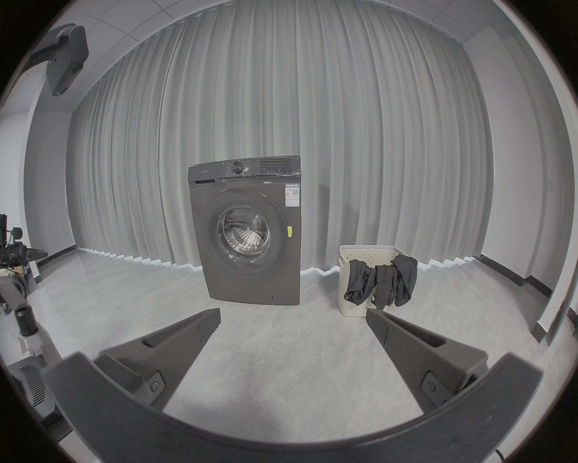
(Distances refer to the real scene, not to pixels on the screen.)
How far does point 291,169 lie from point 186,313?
102.9 centimetres

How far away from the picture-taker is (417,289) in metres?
0.94

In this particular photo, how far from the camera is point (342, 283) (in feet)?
2.71

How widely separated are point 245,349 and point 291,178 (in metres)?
0.84

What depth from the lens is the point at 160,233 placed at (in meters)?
1.29

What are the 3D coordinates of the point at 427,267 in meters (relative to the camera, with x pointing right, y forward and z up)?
(1.355, 1.210, -0.357)

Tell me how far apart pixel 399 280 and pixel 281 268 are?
2.010 feet

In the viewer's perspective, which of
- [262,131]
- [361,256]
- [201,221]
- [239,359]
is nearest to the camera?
[239,359]

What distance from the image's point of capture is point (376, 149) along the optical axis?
1.02 meters

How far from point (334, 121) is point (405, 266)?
1032 millimetres

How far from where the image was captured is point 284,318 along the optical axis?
0.82m

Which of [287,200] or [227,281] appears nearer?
[287,200]

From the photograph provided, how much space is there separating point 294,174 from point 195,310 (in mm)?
988

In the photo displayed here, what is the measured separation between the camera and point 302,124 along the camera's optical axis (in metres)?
0.98

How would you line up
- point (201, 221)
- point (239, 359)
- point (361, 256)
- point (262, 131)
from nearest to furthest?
point (239, 359) < point (201, 221) < point (361, 256) < point (262, 131)

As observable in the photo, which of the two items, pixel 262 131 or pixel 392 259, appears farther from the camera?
pixel 262 131

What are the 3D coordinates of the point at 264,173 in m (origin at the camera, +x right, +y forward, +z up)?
(-0.115, 0.700, 0.270)

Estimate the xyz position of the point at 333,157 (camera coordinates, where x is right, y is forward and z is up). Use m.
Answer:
(0.310, 1.031, 0.523)

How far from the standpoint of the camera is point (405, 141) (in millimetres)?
943

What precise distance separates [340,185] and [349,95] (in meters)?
0.72

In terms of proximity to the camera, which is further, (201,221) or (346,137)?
(346,137)

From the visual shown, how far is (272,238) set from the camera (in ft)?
2.53

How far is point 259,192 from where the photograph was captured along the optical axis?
0.73 meters
